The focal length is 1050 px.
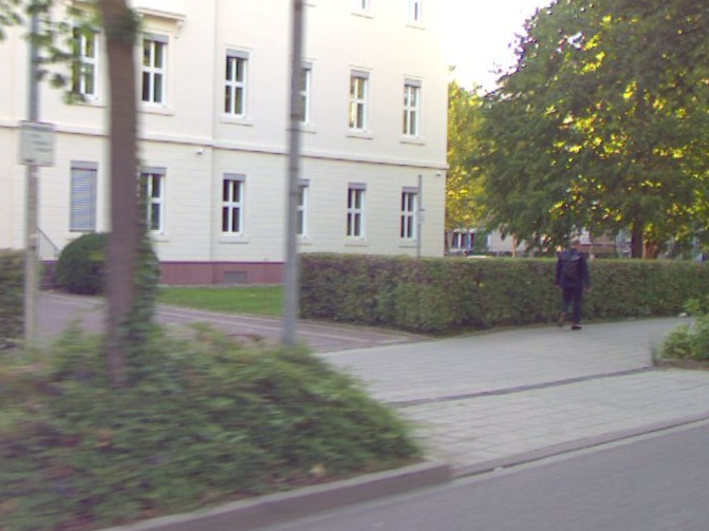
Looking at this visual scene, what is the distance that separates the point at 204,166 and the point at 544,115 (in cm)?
1045

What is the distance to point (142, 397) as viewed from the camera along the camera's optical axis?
6.51m

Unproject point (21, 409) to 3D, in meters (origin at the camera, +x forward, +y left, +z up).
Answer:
(6.20, 2.03, -0.85)

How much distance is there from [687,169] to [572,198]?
2960mm

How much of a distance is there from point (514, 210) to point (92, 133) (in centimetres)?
1287

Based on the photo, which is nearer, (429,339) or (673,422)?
(673,422)

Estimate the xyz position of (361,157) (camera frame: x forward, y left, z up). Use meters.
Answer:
(39.94, -0.16, 3.87)

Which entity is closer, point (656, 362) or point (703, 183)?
point (656, 362)

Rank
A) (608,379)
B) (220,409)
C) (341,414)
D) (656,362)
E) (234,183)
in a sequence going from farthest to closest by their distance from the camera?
(234,183) → (656,362) → (608,379) → (341,414) → (220,409)

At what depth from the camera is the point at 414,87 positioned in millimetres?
42479

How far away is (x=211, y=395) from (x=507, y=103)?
89.4 feet

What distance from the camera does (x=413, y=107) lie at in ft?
139

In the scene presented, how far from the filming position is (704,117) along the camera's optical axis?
29933 mm

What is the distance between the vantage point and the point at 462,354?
15967mm

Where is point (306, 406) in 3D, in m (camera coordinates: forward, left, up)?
(7.28, 0.34, -0.94)

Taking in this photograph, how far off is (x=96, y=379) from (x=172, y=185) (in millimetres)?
26832

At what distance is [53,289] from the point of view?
2546 cm

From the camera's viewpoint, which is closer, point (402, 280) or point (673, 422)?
point (673, 422)

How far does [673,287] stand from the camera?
2551 centimetres

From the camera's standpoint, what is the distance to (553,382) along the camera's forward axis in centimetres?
1334

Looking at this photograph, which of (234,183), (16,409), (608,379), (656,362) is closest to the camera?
(16,409)

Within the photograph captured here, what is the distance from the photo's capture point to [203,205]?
33.9m

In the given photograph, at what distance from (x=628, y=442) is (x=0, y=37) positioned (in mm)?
6544
